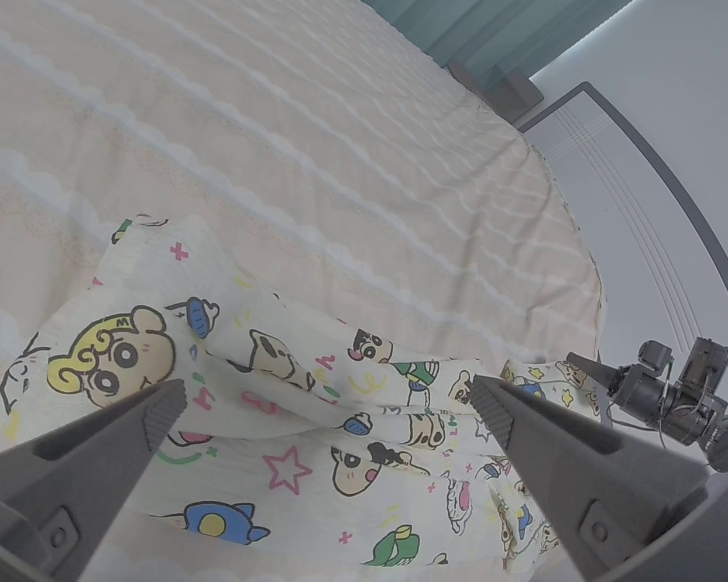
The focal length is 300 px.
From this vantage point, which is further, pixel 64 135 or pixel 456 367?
pixel 456 367

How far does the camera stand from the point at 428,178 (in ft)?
1.403

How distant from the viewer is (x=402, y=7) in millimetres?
980

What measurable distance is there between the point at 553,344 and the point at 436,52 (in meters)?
1.451

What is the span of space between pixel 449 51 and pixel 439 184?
1.314 m

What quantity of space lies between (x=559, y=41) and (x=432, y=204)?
1589mm

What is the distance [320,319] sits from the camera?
21.2 cm

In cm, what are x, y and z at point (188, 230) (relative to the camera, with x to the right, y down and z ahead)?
(-8.0, -2.6, 12.2)

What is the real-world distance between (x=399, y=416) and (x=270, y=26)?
1.620 feet

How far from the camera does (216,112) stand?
0.208 metres

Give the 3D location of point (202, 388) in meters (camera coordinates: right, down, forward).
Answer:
(-0.066, 0.044, 0.117)

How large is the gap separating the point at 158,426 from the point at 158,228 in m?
0.086

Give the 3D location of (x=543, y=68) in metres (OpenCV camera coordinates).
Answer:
(0.975, -1.086, 1.186)

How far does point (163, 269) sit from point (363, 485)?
164 mm

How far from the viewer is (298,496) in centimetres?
14.5

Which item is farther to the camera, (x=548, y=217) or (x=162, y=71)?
(x=548, y=217)

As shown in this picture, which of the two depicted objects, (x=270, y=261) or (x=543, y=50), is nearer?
(x=270, y=261)

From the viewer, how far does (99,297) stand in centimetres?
9.2

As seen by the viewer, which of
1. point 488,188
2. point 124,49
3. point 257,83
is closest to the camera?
point 124,49

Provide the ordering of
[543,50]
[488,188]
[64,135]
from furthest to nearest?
[543,50] → [488,188] → [64,135]

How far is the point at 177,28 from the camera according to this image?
0.201 meters

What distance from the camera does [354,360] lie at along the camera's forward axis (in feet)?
0.670

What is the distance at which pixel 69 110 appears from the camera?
121 mm
